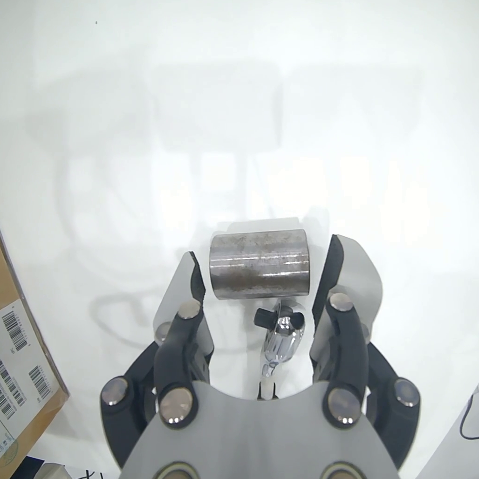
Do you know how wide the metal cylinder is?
3.6 cm

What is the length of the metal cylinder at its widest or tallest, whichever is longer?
5.1 cm

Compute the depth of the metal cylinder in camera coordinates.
11.7 cm

